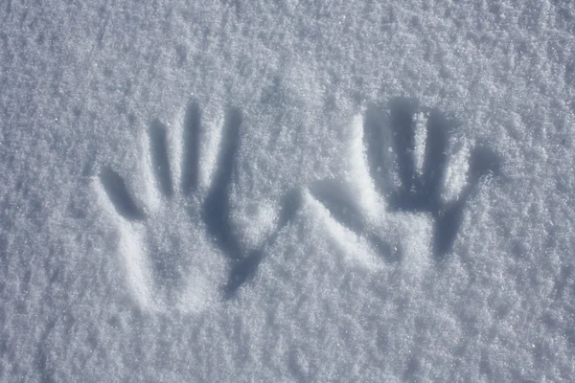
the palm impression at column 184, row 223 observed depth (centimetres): 75.1
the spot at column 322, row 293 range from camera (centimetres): 72.5
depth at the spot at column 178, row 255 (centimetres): 75.0
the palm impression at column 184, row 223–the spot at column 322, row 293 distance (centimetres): 13.6
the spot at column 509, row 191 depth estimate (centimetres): 70.5
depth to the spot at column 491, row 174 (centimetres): 70.9
